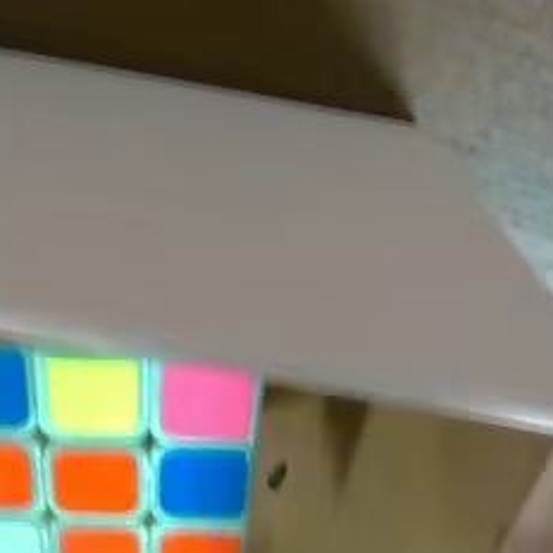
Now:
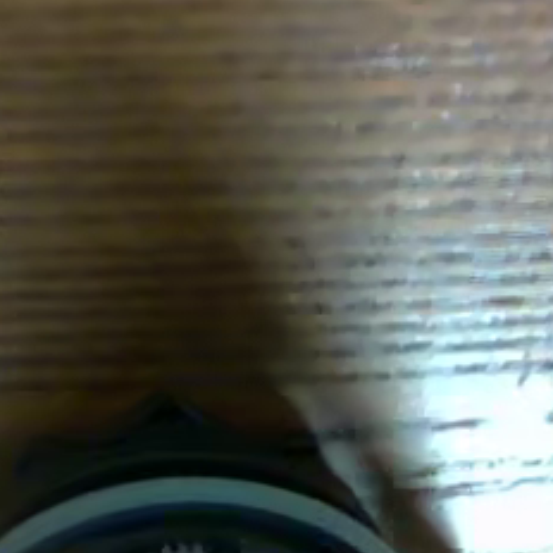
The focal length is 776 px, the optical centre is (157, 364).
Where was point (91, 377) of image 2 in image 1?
out of view
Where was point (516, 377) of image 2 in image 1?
out of view
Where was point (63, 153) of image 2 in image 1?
out of view
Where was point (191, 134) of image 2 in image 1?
out of view
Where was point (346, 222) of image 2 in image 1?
out of view
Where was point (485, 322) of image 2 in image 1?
out of view
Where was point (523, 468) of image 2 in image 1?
out of view
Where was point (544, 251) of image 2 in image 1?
out of view
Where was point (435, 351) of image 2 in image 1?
out of view
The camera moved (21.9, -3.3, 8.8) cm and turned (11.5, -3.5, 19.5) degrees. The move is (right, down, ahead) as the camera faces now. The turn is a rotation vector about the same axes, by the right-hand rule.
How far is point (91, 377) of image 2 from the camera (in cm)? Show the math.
In image 1: out of view, so can't triangulate
Depth ~ 8.6 cm
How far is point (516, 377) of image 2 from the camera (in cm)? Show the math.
In image 1: out of view, so can't triangulate
Depth ~ 8.9 cm
